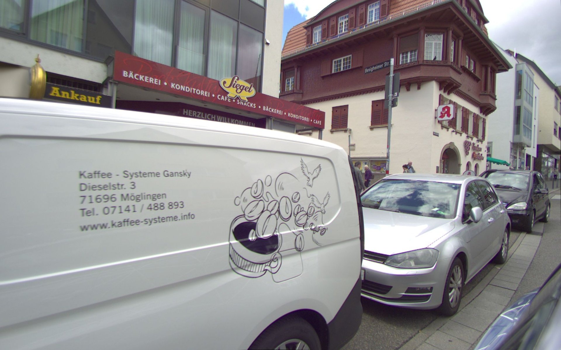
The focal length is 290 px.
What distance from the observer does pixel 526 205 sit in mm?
7515

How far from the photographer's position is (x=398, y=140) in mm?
16570

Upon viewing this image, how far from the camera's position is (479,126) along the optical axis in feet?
64.1

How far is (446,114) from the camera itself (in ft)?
49.5

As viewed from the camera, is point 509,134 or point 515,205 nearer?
point 515,205

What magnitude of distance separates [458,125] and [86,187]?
20154 mm

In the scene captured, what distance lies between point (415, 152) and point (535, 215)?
8797 mm

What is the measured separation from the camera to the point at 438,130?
15.6 meters

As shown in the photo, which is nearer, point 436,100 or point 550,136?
point 436,100

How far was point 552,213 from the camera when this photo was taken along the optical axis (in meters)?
10.5

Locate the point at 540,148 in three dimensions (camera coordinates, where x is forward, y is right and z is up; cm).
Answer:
(3478, 3169, 269)

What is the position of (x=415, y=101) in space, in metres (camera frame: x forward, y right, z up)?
(15.92, 7.64, 3.70)

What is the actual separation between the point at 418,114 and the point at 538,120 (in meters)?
26.3

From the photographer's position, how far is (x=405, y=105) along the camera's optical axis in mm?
16965

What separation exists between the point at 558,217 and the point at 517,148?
2118 cm

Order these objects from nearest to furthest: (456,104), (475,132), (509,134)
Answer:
(456,104) < (475,132) < (509,134)

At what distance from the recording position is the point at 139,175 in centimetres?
129

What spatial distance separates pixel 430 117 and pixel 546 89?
31.6 metres

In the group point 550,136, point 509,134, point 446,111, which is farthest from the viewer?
point 550,136

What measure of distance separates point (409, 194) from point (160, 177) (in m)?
4.86

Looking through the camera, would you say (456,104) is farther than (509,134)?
No

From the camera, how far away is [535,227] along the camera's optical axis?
7.44 meters

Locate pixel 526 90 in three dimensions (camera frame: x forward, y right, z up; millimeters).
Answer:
(25197, 21663, 6773)
